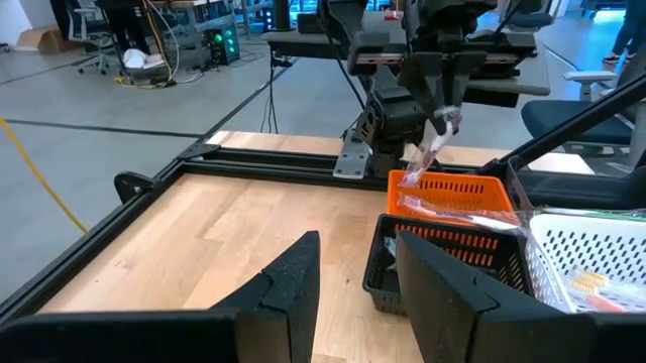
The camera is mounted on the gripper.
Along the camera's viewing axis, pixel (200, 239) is 448 mm out.
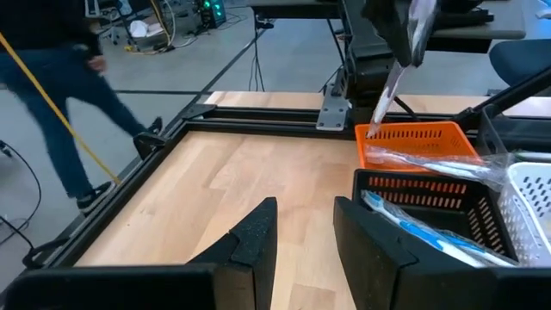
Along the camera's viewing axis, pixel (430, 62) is 2593 mm out.
